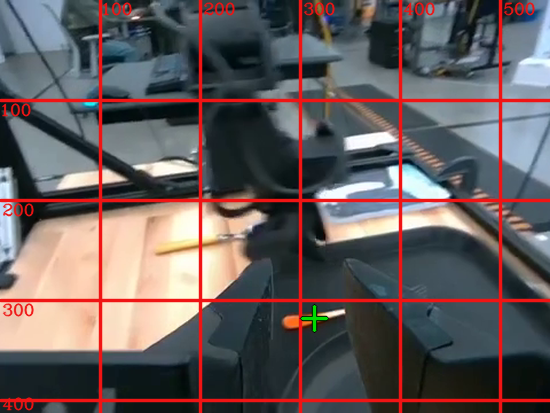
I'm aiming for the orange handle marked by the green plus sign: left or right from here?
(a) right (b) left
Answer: a
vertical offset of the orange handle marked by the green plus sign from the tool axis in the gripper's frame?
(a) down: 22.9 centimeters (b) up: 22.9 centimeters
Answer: a
